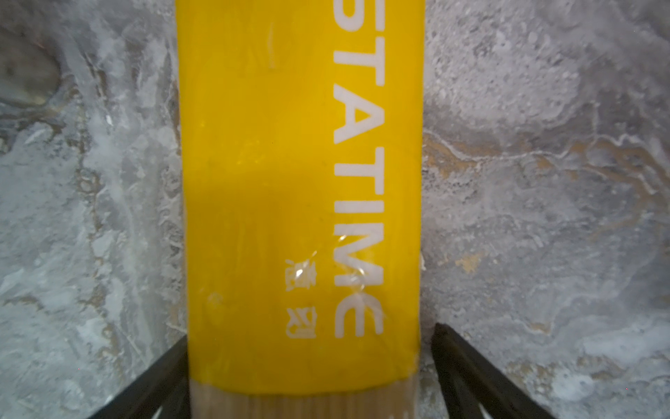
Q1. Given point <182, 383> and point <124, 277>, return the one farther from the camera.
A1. point <124, 277>

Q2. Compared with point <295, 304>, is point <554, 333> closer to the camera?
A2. nope

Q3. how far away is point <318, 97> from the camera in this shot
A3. I'd say 6.6 centimeters.

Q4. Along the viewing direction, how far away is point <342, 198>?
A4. Maybe 6.7 centimeters.

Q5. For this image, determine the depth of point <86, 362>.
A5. I'd estimate 10.0 centimeters.

